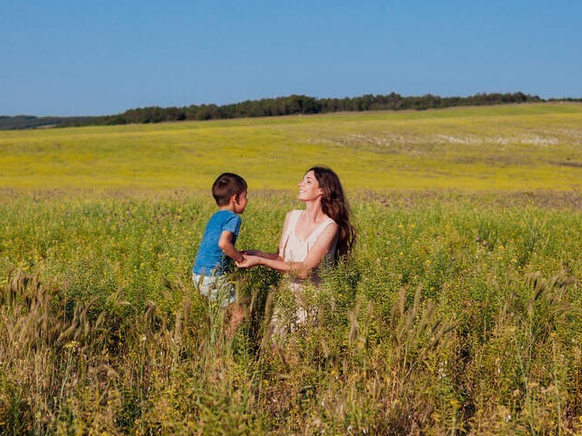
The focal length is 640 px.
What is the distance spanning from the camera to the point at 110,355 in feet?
13.8

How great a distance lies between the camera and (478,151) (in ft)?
132

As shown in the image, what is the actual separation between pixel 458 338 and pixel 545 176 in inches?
1104

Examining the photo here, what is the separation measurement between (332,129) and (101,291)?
48137mm

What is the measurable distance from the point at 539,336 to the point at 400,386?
53.2 inches

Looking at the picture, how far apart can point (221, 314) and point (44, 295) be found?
120cm

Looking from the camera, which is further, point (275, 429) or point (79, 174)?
point (79, 174)

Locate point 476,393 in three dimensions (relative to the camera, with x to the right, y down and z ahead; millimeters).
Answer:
(975, 923, 3342)

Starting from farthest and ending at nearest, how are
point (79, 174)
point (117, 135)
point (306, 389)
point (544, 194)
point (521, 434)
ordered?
point (117, 135), point (79, 174), point (544, 194), point (306, 389), point (521, 434)

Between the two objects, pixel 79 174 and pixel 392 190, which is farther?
pixel 79 174

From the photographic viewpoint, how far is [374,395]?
300 cm

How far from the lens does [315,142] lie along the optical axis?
145ft

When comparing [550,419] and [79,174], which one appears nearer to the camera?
[550,419]

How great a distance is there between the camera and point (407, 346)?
3521 millimetres

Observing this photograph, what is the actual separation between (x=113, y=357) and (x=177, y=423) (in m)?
1.68

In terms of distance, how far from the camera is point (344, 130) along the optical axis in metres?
51.5

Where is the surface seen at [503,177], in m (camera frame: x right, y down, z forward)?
(9.84, -1.88, 29.30)

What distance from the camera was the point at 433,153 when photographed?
39.7 meters

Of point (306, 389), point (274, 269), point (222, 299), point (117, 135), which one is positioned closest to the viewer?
point (306, 389)

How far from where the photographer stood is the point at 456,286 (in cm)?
459

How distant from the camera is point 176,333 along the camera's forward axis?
3389mm

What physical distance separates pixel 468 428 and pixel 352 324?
0.76m

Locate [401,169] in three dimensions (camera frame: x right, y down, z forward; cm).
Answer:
(574, -252, 3302)
